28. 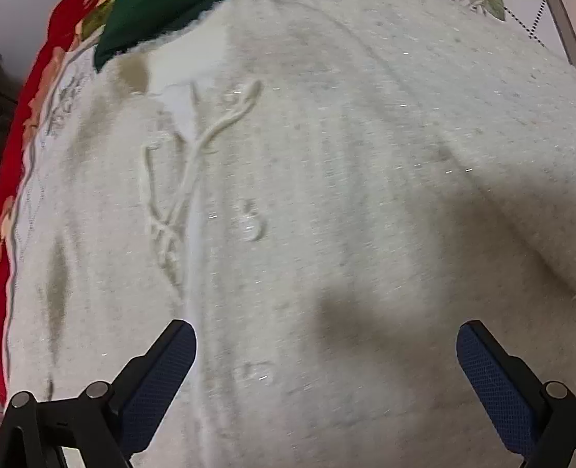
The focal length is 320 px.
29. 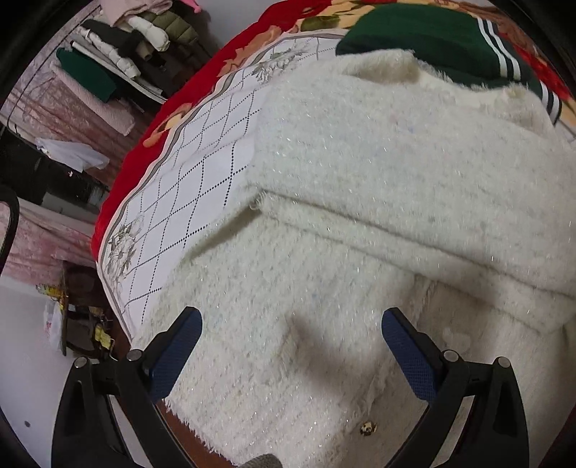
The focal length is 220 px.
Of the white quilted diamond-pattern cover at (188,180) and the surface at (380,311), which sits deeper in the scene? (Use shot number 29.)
The white quilted diamond-pattern cover at (188,180)

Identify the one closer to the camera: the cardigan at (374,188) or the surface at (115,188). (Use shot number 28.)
The cardigan at (374,188)

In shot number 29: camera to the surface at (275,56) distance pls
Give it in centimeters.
Approximately 35.7cm

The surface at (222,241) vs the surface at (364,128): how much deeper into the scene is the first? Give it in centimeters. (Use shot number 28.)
Approximately 4.1cm

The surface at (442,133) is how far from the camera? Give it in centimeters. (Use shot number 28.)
Approximately 19.9cm

